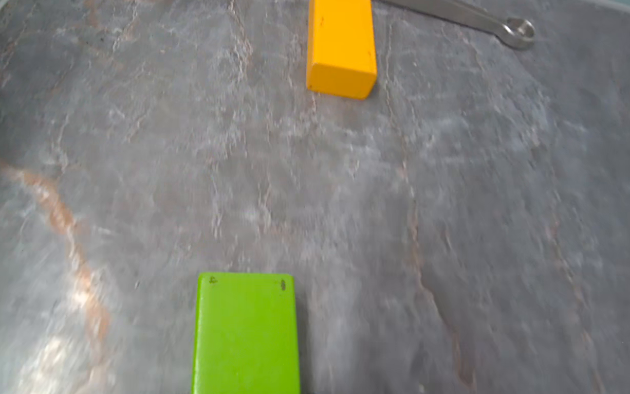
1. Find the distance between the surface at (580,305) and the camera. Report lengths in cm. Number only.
15.1
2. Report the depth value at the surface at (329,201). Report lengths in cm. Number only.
14.3
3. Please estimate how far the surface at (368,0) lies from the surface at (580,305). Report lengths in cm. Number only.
15.5
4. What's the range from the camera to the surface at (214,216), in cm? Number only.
12.5
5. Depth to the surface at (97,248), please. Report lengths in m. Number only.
0.106
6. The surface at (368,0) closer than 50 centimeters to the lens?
yes
